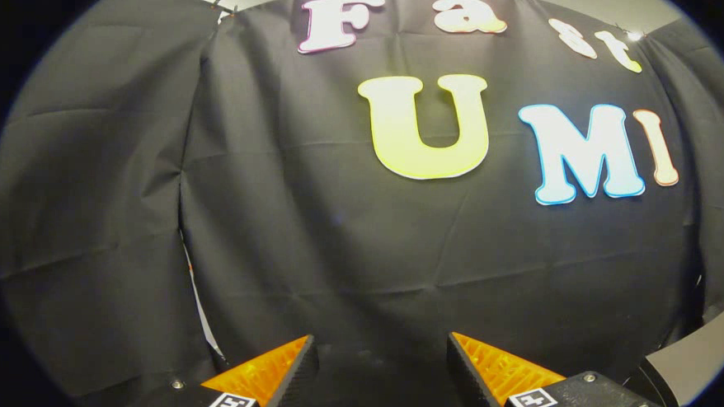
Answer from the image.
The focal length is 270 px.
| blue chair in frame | no |
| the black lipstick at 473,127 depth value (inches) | no black lipstick in this image |
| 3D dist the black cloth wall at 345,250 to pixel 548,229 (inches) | 19.2 |
